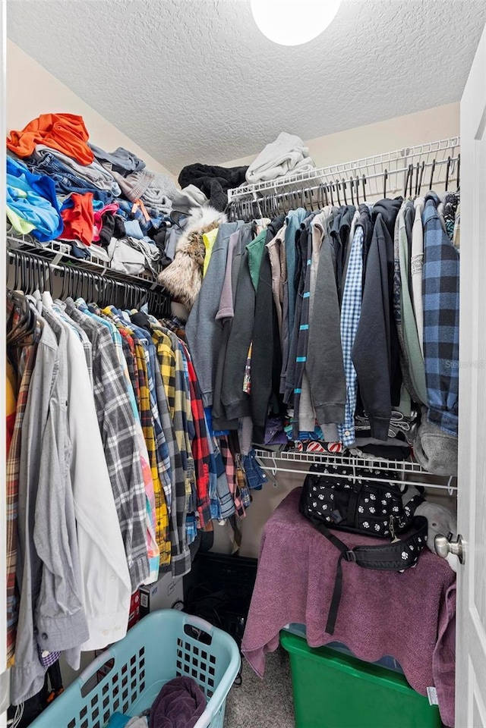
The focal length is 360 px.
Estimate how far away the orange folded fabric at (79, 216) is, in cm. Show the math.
Edges: (88, 192), (86, 246)
Real size ≈ 16.7 cm
Size in pixels = √((88 - 86)² + (246 - 192)²) = 54 px
Depth = focal length × real size / size in pixels = 360 × 16.7 / 54 = 111.3 cm
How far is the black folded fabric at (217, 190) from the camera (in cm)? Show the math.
Edges: (177, 180), (246, 180)
Real size ≈ 32.4 cm
Size in pixels = 246 - 177 = 69 px
Depth = focal length × real size / size in pixels = 360 × 32.4 / 69 = 169.0 cm
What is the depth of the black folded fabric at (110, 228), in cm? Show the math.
Edges: (107, 212), (107, 248)
Real size ≈ 12.6 cm
Size in pixels = 248 - 212 = 36 px
Depth = focal length × real size / size in pixels = 360 × 12.6 / 36 = 126.0 cm
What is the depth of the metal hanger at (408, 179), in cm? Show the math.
Edges: (409, 165), (406, 197)
Real size ≈ 11.6 cm
Size in pixels = √((409 - 406)² + (197 - 165)²) = 32 px
Depth = focal length × real size / size in pixels = 360 × 11.6 / 32 = 130.5 cm
